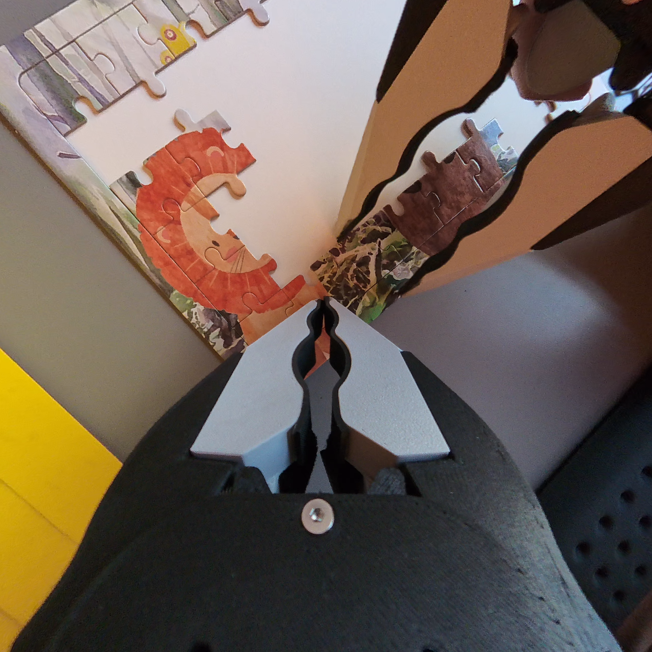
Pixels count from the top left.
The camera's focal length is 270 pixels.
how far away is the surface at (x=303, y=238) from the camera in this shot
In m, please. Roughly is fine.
0.16 m
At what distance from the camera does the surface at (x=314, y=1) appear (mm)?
152 mm
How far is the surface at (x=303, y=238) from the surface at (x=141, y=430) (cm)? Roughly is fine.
13 cm
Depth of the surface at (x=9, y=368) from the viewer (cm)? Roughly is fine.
12 cm
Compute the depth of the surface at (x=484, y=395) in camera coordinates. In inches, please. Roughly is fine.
7 in
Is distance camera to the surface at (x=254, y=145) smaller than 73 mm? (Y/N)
N
